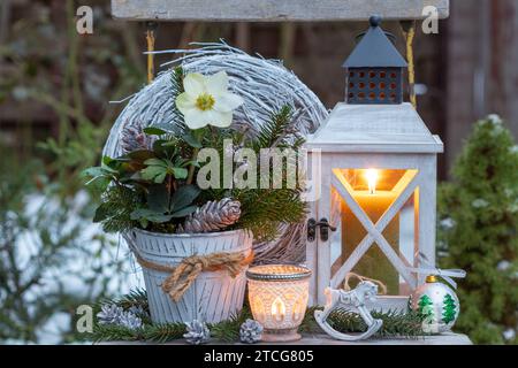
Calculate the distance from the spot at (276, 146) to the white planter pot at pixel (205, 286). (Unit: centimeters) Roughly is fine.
19 cm.

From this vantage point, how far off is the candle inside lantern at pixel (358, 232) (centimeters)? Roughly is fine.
151 cm.

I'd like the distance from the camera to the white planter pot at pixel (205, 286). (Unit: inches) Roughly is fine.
57 in.

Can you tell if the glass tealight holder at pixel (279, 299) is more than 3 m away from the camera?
Nope.

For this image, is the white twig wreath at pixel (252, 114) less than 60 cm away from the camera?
Nope.

